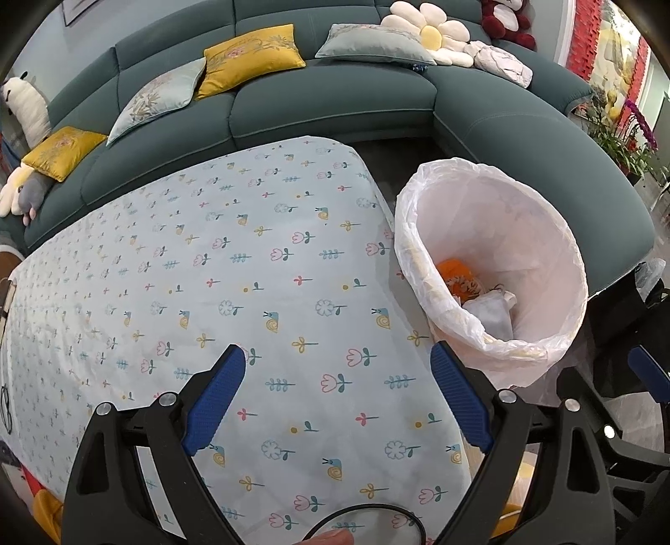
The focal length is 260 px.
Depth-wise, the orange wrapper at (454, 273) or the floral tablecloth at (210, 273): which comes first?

the floral tablecloth

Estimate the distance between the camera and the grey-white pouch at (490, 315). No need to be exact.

31 centimetres

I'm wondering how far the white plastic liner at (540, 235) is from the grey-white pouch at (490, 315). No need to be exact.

14 centimetres

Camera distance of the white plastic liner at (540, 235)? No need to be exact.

27 centimetres

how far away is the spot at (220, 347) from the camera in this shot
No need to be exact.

21 centimetres

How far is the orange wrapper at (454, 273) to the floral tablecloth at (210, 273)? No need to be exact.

36 centimetres

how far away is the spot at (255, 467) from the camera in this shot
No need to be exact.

16 centimetres

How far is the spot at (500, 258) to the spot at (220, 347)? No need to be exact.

41 centimetres

